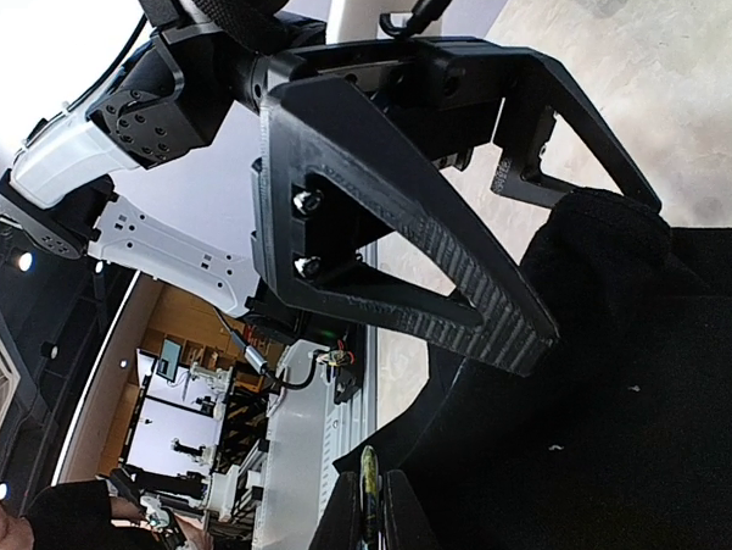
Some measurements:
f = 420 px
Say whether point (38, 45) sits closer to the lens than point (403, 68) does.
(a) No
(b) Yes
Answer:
(a) No
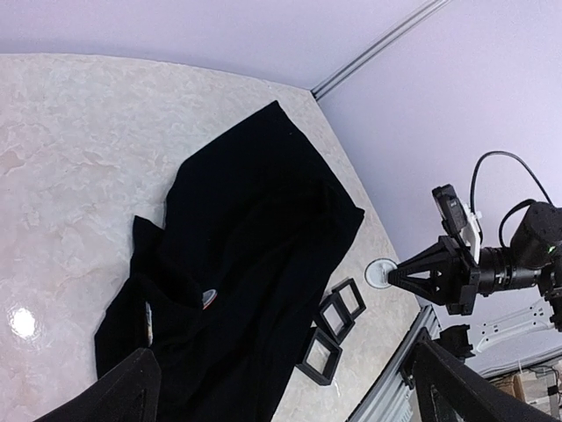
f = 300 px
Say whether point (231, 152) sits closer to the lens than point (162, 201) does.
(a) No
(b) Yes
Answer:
(a) No
